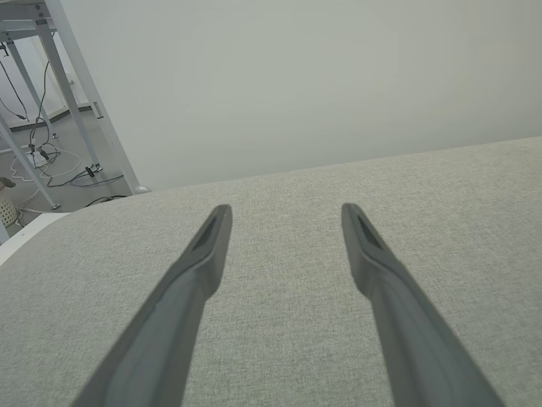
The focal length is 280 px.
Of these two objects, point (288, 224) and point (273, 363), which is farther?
point (288, 224)

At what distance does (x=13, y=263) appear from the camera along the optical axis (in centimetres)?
34.5

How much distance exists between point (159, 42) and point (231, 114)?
0.187 m

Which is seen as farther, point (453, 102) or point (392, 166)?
point (453, 102)

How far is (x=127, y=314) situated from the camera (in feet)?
0.767

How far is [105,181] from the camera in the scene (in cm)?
137.9

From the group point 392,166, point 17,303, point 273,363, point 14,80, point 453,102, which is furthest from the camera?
point 14,80

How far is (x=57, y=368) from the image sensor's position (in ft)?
0.671

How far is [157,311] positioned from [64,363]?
0.215 m

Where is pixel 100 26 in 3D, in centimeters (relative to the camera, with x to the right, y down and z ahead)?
(-31.7, -32.9, 49.3)

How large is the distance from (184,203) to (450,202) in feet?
1.046

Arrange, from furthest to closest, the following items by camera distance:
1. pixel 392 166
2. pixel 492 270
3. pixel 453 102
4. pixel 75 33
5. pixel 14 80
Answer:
pixel 14 80, pixel 453 102, pixel 75 33, pixel 392 166, pixel 492 270

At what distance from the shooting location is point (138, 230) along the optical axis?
0.334 meters

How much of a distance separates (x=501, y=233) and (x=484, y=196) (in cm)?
6.2

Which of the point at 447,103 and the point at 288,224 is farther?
the point at 447,103

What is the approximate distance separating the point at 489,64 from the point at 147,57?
685 mm

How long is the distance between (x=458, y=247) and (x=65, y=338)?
0.338 meters

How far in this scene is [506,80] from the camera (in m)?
0.540

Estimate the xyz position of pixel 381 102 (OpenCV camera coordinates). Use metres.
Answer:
(0.236, -0.215, 0.569)

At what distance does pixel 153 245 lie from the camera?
302 mm

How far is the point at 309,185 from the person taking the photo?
14.18 inches

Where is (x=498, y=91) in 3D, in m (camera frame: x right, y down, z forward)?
(0.488, -0.239, 0.554)

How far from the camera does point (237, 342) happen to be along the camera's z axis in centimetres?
19.8
